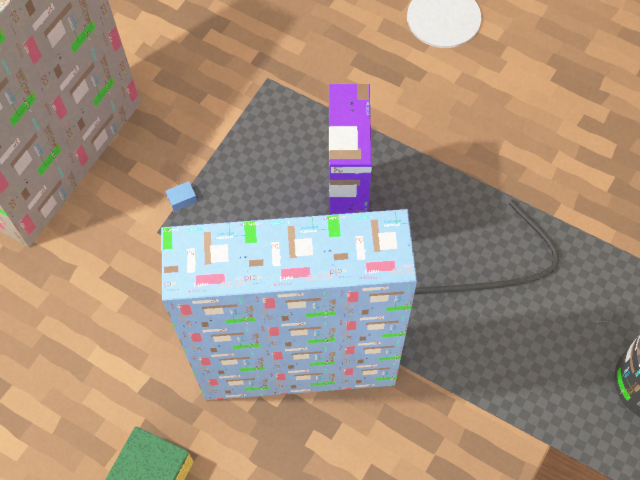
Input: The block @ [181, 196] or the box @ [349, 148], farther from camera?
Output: block
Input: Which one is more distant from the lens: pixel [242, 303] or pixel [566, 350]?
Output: pixel [566, 350]
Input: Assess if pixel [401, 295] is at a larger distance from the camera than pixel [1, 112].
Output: no
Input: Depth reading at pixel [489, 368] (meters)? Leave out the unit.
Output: 0.952
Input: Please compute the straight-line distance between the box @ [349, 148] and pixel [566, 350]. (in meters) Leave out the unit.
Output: 0.309
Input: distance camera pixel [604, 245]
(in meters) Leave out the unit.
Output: 1.006
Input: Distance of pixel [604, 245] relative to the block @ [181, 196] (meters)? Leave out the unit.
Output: 0.443
